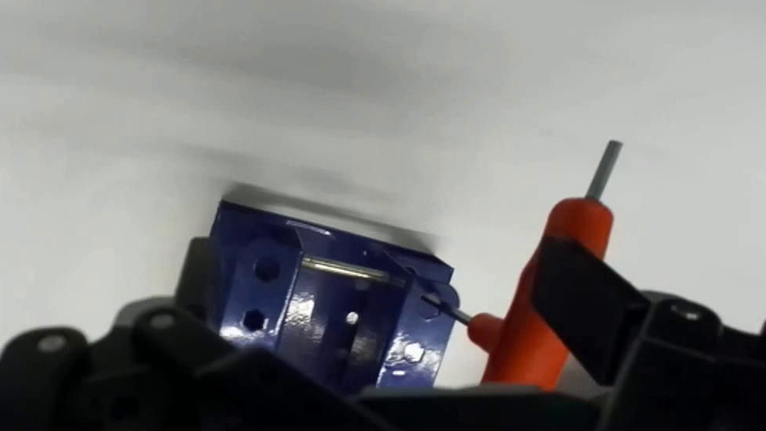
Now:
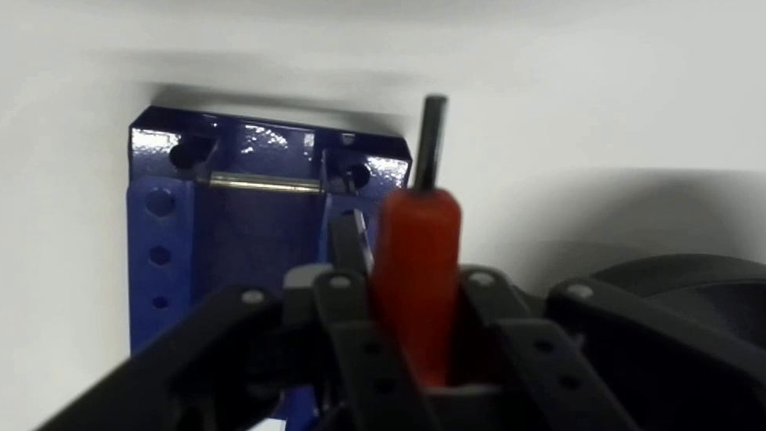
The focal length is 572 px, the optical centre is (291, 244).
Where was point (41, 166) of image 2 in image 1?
[100, 238]
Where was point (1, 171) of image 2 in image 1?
[56, 238]
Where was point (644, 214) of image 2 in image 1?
hidden
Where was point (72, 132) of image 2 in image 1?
[140, 211]
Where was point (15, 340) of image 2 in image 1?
hidden
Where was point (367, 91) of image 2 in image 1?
[408, 212]
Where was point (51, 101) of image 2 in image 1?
[128, 180]
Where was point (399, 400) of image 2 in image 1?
on the gripper
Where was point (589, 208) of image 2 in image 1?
hidden
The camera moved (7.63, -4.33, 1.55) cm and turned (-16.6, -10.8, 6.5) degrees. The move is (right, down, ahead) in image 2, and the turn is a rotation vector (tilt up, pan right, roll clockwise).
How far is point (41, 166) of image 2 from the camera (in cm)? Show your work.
Match in image 1: (100, 238)
Lens distortion: small
Without the rotation = (100, 238) rotated by (16.6, 10.8, -6.5) degrees = (200, 87)
Parallax in x = 200 - 41 = 159 px
Pixels from centre = 200 - 291 = -91 px
Depth = (focal length × move right - pixels from centre × move ahead) / parallax = (572 × 7.63 - (-91) × 1.55) / 159 = (4364.36 - (-141.05)) / 159 = 4505.41 / 159 = 28.3 cm
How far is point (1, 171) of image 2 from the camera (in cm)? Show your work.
Match in image 1: (56, 238)
Lens distortion: small
Without the rotation = (56, 238) rotated by (16.6, 10.8, -6.5) degrees = (160, 93)
Parallax in x = 160 - 1 = 159 px
Pixels from centre = 160 - 291 = -131 px
Depth = (focal length × move right - pixels from centre × move ahead) / parallax = (572 × 7.63 - (-131) × 1.55) / 159 = (4364.36 - (-203.05)) / 159 = 4567.41 / 159 = 28.7 cm
